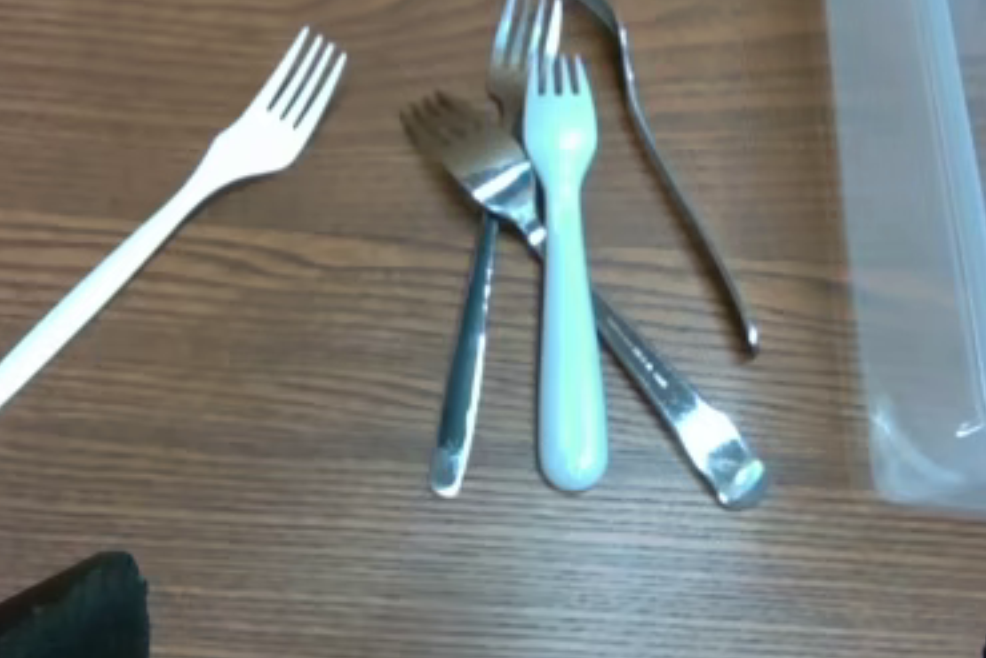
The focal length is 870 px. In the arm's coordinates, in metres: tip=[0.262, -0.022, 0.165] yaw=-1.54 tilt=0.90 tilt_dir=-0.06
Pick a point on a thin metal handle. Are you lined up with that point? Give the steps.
Thin metal handle: pixel (454, 435)
Going straight down, the gripper lands at: (499, 655)
Gap right in the image ≈ -0.018 m
Gap up in the image ≈ 0.065 m
Image right, in the arm's axes = (cos(yaw), sin(yaw)) = (cos(-1.54), sin(-1.54)) = (0.031, -1.000)
Image up, in the arm's axes = (-sin(yaw), cos(yaw)) = (1.000, 0.031)
Move = gap right × image right + gap up × image up = -0.018 × (0.031, -1.000) + 0.065 × (1.000, 0.031) = (0.064, 0.020) m
Goal = tip + move = (0.262, -0.022) + (0.064, 0.020) = (0.326, -0.002) m
Length of the move = √(0.064² + 0.020²) = 0.067 m
Lined up (within 0.02 m)? 0.067 ≥ 0.02, so no
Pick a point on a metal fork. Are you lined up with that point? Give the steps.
Metal fork: pixel (454, 129)
Going straight down, the gripper lands at: (499, 655)
Gap right in the image ≈ -0.025 m
Gap up in the image ≈ 0.174 m
Image right, in the arm's axes = (cos(yaw), sin(yaw)) = (cos(-1.54), sin(-1.54)) = (0.031, -1.000)
Image up, in the arm's axes = (-sin(yaw), cos(yaw)) = (1.000, 0.031)
Move = gap right × image right + gap up × image up = -0.025 × (0.031, -1.000) + 0.174 × (1.000, 0.031) = (0.173, 0.030) m
Goal = tip + move = (0.262, -0.022) + (0.173, 0.030) = (0.435, 0.008) m
Length of the move = √(0.173² + 0.030²) = 0.176 m
Lined up (within 0.02 m)? 0.176 ≥ 0.02, so no
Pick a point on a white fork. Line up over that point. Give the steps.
White fork: pixel (560, 129)
Going straight down, the gripper lands at: (499, 655)
Gap right in the image ≈ 0.012 m
Gap up in the image ≈ 0.170 m
Image right, in the arm's axes = (cos(yaw), sin(yaw)) = (cos(-1.54), sin(-1.54)) = (0.031, -1.000)
Image up, in the arm's axes = (-sin(yaw), cos(yaw)) = (1.000, 0.031)
Move = gap right × image right + gap up × image up = 0.012 × (0.031, -1.000) + 0.170 × (1.000, 0.031) = (0.170, -0.007) m
Goal = tip + move = (0.262, -0.022) + (0.170, -0.007) = (0.432, -0.029) m
Length of the move = √(0.170² + (-0.007)²) = 0.170 m
Lined up already (within 0.02 m)? 0.170 ≥ 0.02, so no
